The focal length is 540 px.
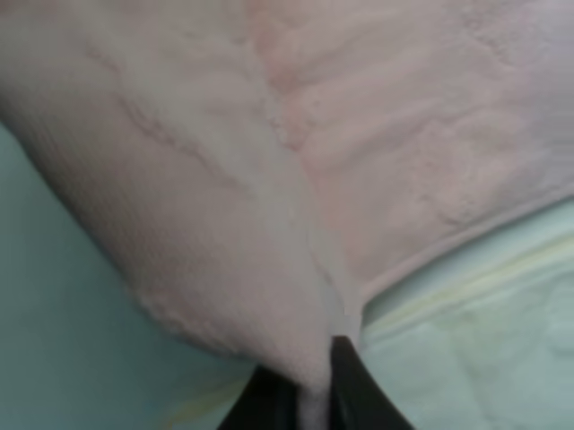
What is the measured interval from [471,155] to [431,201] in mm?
21

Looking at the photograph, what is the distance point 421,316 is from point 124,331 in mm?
109

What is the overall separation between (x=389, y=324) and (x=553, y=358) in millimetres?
65

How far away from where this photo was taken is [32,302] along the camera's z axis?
0.194 m

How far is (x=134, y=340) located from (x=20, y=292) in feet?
0.141

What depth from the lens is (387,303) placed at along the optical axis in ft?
0.657

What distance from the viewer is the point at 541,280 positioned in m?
0.203

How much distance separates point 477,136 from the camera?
0.193 meters

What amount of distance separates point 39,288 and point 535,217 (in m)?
0.178

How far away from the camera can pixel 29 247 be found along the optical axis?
191 mm

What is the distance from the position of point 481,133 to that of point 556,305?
0.233ft

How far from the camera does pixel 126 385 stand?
202mm

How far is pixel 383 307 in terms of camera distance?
0.201m

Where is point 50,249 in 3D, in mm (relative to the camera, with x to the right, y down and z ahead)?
(-83, 11, 191)

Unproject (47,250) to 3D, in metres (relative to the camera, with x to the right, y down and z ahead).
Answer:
(-0.084, 0.012, 0.191)

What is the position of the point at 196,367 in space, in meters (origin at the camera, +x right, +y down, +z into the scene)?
(-0.034, 0.056, 0.202)

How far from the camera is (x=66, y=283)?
194 millimetres

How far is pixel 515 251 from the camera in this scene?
0.658 ft
